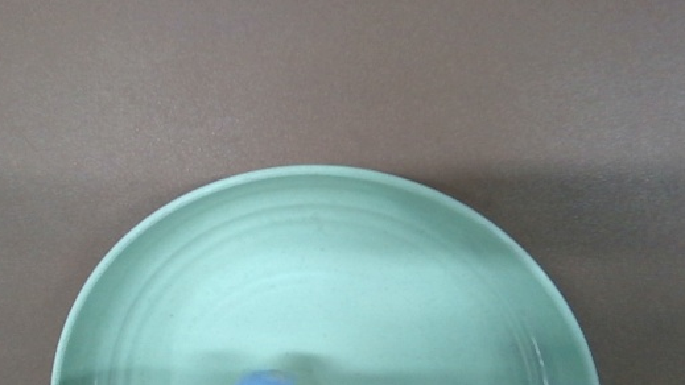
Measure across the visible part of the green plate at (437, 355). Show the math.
Actual size ~ 19.0 cm
Edges: (53, 378), (593, 365)
Apparent size = sqrt((593 - 53)**2 + (378 - 365)**2) = 540 px
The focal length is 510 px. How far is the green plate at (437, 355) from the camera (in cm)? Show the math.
Depth = focal length * actual size / apparent size = 510 * 19.0 / 540 = 17.9 cm
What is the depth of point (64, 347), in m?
0.189
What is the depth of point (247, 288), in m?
0.201
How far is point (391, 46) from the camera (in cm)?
18.3
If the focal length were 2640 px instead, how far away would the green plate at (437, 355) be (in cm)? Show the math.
Depth = focal length * actual size / apparent size = 2640 * 19.0 / 540 = 92.9 cm
